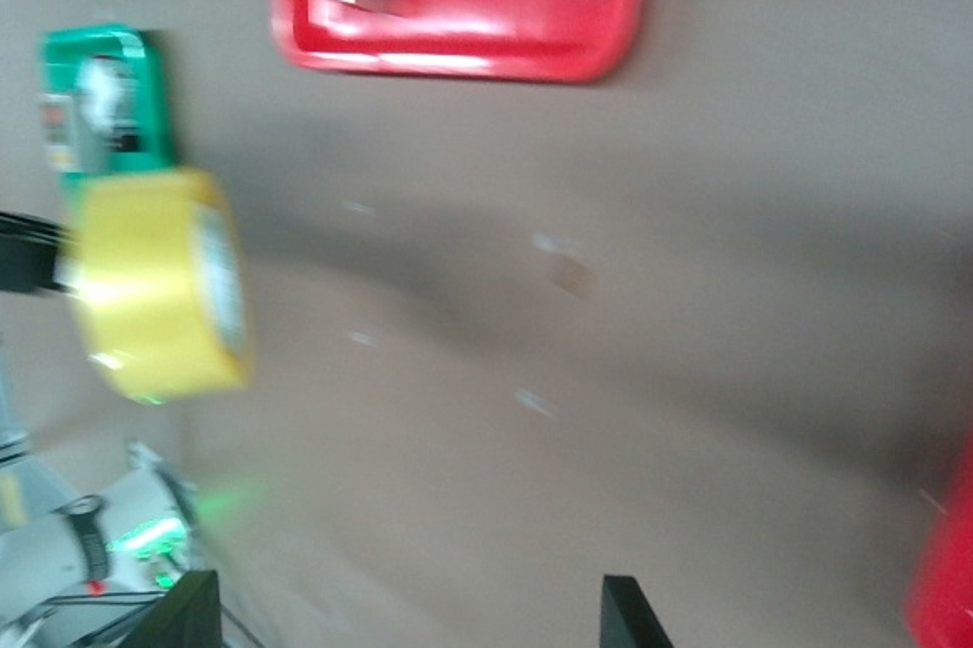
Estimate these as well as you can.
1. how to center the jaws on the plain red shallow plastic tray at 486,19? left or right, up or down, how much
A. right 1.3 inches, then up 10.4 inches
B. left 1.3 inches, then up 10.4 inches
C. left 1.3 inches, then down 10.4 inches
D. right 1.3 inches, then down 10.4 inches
A.
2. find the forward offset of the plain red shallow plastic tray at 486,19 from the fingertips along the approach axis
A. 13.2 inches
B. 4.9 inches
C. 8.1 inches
A.
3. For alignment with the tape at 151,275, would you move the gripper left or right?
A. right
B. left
B.
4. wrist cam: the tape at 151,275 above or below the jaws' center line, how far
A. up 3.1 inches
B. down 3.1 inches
A.
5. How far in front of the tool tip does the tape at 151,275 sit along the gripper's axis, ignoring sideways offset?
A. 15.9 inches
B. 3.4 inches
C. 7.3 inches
C.
